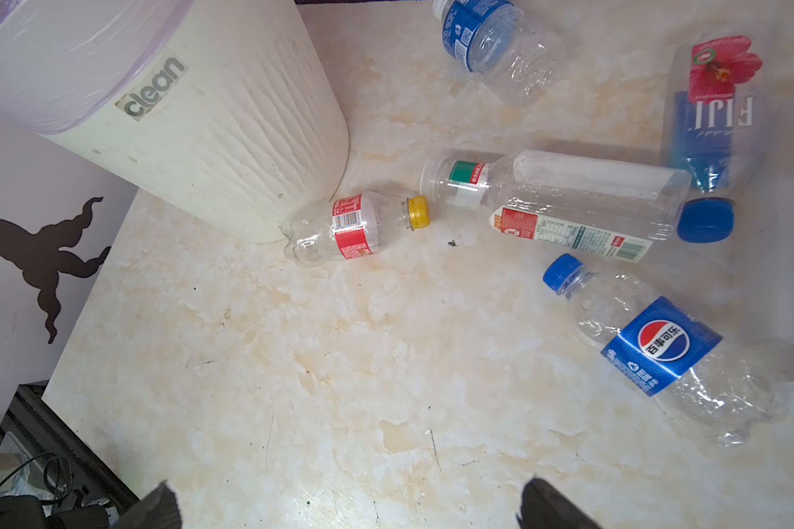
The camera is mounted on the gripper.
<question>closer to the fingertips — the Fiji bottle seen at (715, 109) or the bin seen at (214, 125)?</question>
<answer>bin</answer>
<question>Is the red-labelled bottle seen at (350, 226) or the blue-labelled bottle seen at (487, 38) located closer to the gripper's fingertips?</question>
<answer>red-labelled bottle</answer>
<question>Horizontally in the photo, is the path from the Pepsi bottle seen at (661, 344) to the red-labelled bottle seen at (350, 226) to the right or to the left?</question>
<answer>left</answer>
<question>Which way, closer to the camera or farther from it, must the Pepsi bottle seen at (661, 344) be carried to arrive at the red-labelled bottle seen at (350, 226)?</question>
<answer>farther</answer>
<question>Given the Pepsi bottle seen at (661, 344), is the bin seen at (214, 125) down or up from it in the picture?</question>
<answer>up</answer>
